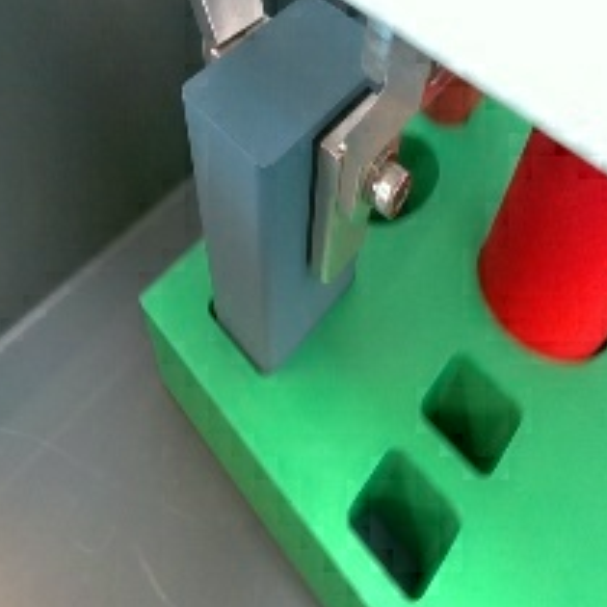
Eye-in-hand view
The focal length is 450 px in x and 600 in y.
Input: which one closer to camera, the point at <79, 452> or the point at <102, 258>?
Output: point at <79, 452>
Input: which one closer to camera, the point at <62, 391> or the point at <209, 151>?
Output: point at <209, 151>
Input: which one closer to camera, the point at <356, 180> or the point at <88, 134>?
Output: point at <356, 180>
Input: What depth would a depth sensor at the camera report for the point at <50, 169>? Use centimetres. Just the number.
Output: 20.9
